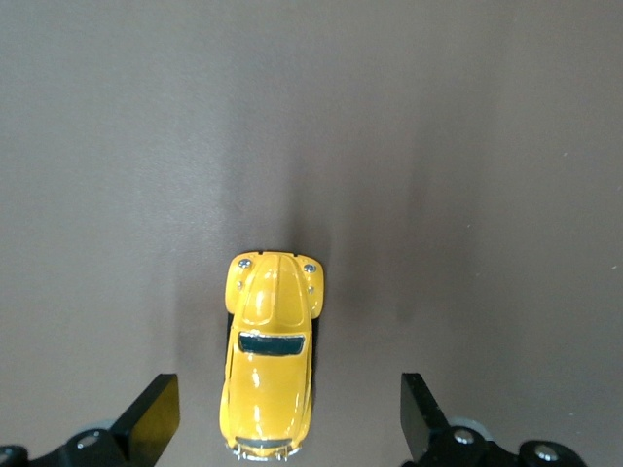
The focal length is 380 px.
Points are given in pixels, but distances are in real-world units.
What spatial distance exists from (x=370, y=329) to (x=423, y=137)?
3.97 inches

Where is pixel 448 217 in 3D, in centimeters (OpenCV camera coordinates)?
(6.8, -1.0, 19.2)

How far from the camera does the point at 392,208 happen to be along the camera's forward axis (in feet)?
0.62

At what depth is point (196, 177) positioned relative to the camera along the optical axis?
179mm

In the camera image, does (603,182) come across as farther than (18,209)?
Yes

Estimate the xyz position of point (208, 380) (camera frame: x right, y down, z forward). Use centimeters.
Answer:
(-5.4, 7.3, 19.2)

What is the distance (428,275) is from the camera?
0.20m

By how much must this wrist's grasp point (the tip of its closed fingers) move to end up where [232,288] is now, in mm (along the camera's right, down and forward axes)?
(-28, -39, 10)

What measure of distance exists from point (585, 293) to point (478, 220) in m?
0.07

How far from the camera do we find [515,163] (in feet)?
0.63

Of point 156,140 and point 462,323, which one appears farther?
point 462,323

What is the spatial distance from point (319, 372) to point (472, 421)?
8.9 cm

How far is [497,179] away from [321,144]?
0.09 metres

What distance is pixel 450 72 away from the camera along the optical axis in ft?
0.60

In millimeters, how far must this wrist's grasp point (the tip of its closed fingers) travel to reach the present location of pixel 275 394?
9

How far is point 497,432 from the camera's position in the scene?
0.687 ft

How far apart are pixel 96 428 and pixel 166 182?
10.7 cm

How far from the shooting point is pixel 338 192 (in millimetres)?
186

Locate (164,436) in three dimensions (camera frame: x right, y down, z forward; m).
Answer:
(-0.055, 0.072, 0.136)

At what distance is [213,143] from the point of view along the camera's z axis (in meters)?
0.18

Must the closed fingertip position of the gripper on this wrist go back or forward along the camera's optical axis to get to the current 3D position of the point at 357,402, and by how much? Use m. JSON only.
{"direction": "forward", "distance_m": 0.036}

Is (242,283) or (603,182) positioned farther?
(603,182)

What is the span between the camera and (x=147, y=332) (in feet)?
0.61

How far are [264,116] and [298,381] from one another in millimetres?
123

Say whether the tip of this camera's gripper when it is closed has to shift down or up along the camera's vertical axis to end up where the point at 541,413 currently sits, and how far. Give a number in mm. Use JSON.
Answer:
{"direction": "down", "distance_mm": 37}
